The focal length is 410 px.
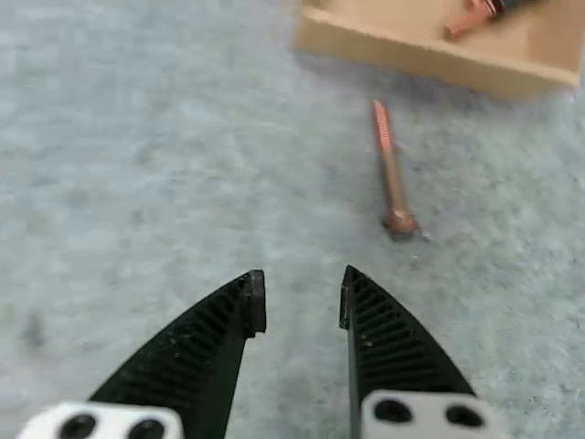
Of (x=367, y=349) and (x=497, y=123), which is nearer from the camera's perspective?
(x=367, y=349)

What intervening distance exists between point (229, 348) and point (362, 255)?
141 mm

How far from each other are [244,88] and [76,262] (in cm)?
12.6

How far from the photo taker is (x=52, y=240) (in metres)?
0.212

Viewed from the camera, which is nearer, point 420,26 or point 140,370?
point 140,370

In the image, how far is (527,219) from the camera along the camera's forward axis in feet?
0.816

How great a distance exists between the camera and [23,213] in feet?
0.689

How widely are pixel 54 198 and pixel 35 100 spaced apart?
0.051 metres

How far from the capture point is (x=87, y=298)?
21.3 cm

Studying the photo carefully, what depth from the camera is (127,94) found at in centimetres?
21.8

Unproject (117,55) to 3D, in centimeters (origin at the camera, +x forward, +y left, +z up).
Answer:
(21.7, 8.5, 8.3)

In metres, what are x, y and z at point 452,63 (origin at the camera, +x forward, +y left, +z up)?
(0.219, -0.090, 0.079)

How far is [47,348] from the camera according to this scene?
0.689ft

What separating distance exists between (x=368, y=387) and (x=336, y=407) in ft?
0.536

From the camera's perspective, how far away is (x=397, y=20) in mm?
238

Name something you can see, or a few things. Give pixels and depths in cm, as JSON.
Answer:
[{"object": "bolt", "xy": [391, 178], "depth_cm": 23.5}, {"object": "box wall", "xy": [412, 54], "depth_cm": 21.4}]

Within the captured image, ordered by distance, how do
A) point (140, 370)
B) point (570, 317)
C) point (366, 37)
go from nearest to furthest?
1. point (140, 370)
2. point (366, 37)
3. point (570, 317)

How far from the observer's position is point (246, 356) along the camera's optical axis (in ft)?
0.732
